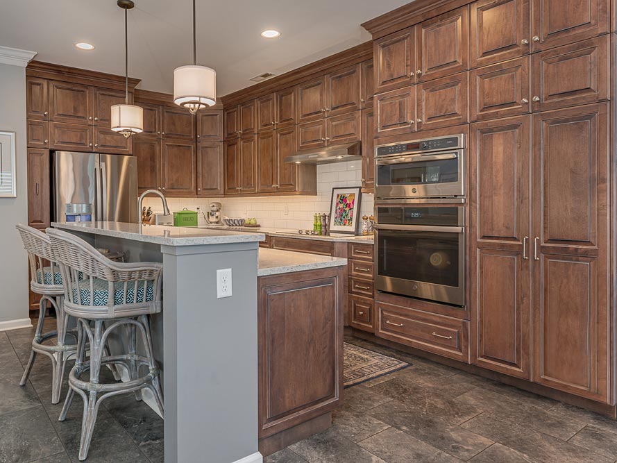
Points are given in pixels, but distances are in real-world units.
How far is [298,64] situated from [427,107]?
201 cm

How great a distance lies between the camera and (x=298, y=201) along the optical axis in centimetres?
569

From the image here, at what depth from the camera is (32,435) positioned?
7.58 ft

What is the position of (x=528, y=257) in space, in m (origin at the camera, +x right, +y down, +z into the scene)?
(1.38, 0.17, 2.79)

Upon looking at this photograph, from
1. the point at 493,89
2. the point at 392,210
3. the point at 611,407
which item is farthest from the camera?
the point at 392,210

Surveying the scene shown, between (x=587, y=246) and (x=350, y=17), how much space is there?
8.11ft

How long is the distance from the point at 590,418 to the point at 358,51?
346 cm

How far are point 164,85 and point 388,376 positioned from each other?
441cm

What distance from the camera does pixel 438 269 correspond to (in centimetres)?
328

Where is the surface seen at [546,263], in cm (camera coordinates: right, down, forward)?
(145, 19, 272)

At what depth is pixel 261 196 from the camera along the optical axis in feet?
18.8

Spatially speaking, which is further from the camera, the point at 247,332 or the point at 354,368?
the point at 354,368

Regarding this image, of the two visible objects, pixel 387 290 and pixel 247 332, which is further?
pixel 387 290

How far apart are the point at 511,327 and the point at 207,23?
3.32 metres

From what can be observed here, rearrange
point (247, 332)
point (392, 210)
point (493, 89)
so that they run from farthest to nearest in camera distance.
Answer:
1. point (392, 210)
2. point (493, 89)
3. point (247, 332)

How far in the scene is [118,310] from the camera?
83.6 inches

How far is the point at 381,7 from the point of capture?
3424 mm

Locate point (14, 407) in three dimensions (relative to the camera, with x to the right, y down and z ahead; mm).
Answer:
(-1735, 1042, 2639)

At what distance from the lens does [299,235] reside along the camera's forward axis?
184 inches

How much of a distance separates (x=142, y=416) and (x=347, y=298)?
220cm

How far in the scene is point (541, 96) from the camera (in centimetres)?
272

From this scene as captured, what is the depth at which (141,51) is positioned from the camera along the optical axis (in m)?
4.40

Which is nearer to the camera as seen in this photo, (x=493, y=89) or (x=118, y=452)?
(x=118, y=452)
